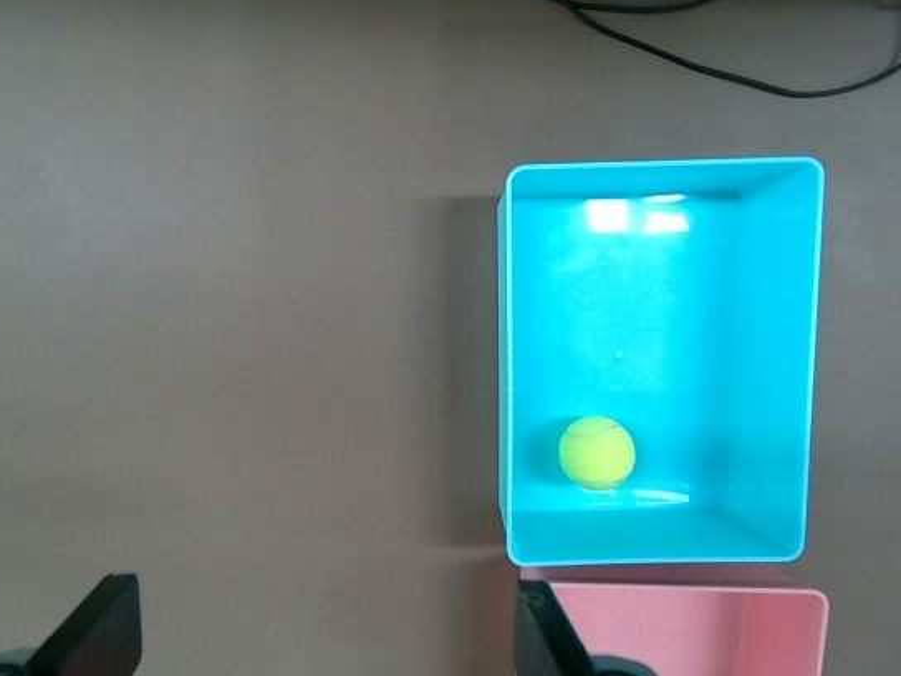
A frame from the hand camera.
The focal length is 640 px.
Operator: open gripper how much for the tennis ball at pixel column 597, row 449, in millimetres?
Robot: 65 mm
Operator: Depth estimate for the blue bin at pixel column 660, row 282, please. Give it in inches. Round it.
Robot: 23 in
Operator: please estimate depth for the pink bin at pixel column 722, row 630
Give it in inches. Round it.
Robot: 24 in
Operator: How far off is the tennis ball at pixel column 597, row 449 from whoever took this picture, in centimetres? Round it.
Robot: 56 cm
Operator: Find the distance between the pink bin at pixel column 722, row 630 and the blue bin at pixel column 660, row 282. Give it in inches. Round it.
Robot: 14 in
